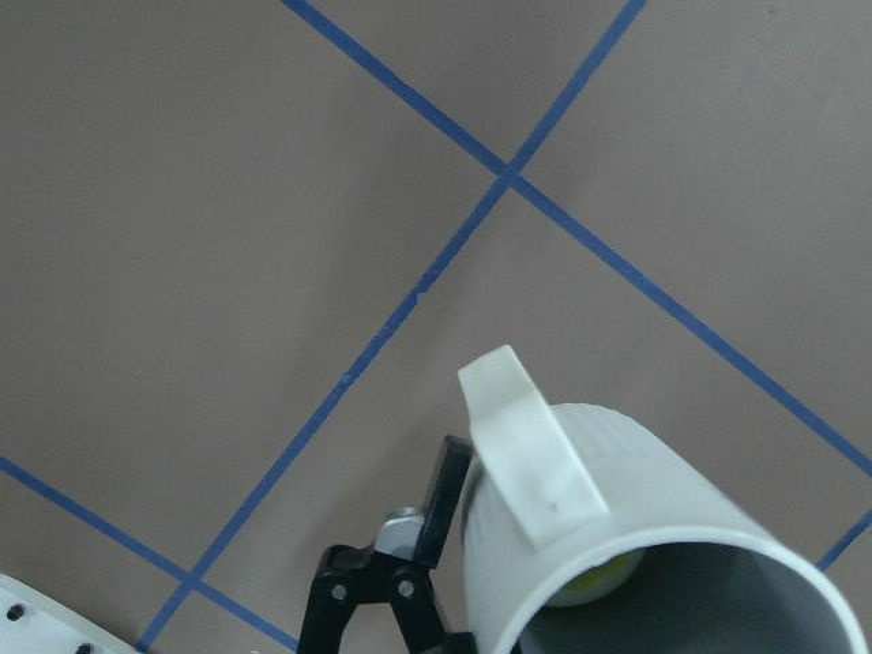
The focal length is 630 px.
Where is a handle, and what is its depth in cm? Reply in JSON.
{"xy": [547, 487], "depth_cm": 15.7}
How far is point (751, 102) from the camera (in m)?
0.424
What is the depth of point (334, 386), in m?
0.465
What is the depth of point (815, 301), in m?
0.457
